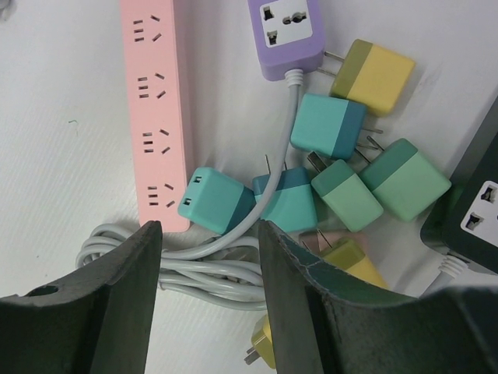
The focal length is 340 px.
Compute the depth of the teal plug at (217, 204) in camera coordinates.
(A) 0.243 m (B) 0.161 m (C) 0.367 m (D) 0.107 m
(A)
check: width of the teal plug at (217, 204) < 0.09 m?
(A) Yes (B) No
(A)
how far the pink power strip at (159, 121) from the teal plug at (217, 204)
(A) 0.020 m (B) 0.078 m (C) 0.010 m (D) 0.040 m
(B)
Depth of the black power strip at (482, 226) from the viewer?
(A) 0.104 m (B) 0.199 m
(B)
